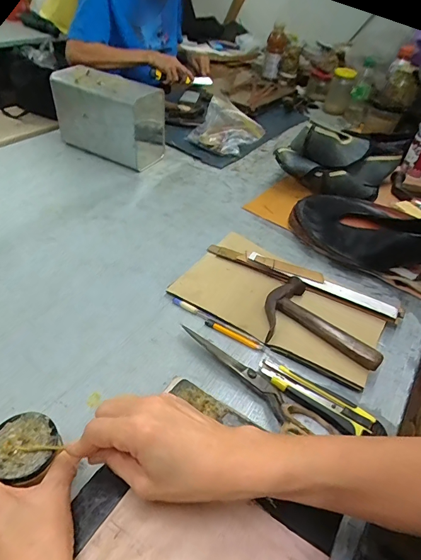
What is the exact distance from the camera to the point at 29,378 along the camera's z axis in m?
0.44

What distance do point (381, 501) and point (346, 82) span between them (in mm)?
1581

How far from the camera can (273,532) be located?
315 millimetres

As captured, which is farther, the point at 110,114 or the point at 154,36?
the point at 154,36

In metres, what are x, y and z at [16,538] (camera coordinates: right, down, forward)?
(-0.132, 0.176, 0.252)

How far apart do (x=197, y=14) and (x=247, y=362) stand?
1941 millimetres

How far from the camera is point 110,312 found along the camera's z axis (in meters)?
0.53

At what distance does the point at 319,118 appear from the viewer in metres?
1.45

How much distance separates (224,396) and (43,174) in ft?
2.00

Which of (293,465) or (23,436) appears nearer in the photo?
(293,465)

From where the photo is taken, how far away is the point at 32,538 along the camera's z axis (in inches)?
9.99

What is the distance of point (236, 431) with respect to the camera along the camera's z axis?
1.003 feet

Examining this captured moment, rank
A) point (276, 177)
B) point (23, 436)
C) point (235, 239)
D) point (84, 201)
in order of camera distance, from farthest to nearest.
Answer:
point (276, 177) → point (84, 201) → point (235, 239) → point (23, 436)

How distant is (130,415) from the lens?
11.30 inches

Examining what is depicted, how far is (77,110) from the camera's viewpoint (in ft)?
2.68

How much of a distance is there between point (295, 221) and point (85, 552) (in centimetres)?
58.2

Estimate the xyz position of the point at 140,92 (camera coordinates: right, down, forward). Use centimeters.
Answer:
(-14.1, -38.2, 75.3)

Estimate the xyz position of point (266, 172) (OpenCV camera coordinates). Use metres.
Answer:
(0.137, -0.265, 0.908)

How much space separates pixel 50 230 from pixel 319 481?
56.3 centimetres

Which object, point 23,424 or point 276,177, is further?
point 276,177

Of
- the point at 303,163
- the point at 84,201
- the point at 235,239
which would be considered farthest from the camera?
the point at 303,163

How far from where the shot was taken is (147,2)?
123.1cm

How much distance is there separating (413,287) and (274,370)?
0.32m
